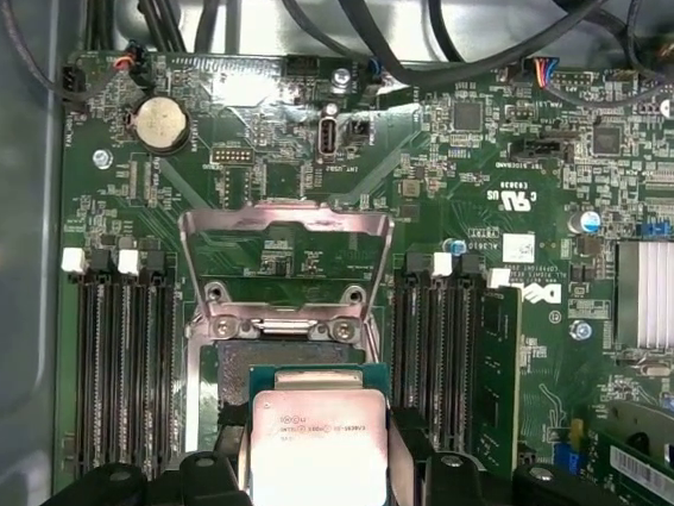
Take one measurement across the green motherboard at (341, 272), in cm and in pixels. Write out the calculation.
Actual span ≈ 22.2 cm
Endpoints: (64, 272), (622, 272)
Span in the image = 622 - 64 = 558 px
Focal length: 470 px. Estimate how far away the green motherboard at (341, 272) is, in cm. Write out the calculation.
Distance = focal length · actual span / span in the image = 470 · 22.2 / 558 = 18.7 cm
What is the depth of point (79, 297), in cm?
18.5
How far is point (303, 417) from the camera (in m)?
0.14
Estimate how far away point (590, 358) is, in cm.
19.2
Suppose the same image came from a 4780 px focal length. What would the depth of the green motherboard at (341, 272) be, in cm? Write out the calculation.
Distance = focal length · actual span / span in the image = 4780 · 22.2 / 558 = 190.2 cm
